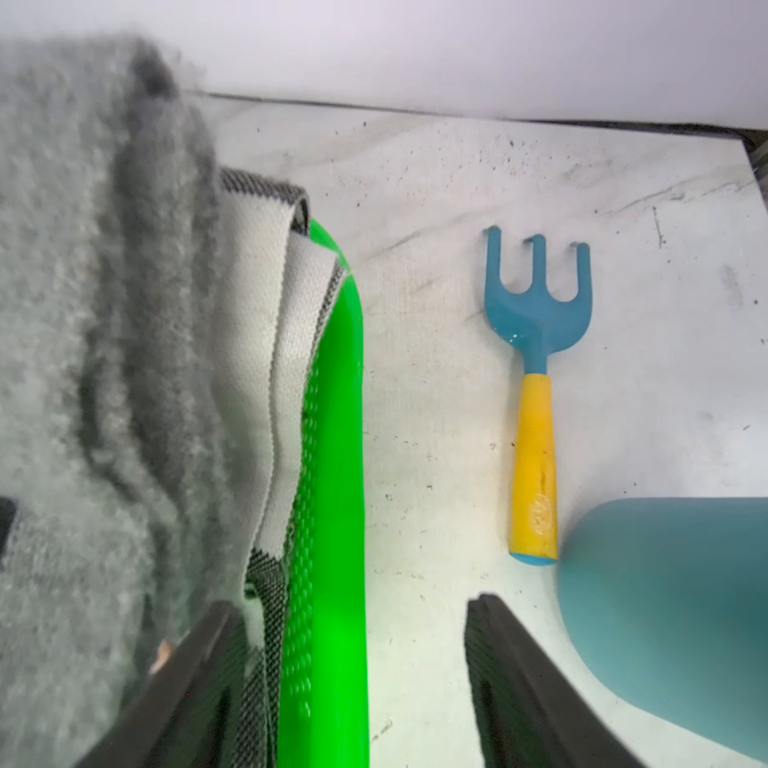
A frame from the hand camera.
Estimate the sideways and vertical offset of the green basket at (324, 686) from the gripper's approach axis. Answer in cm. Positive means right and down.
(-1.0, 5.7)

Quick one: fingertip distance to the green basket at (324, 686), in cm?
6.1

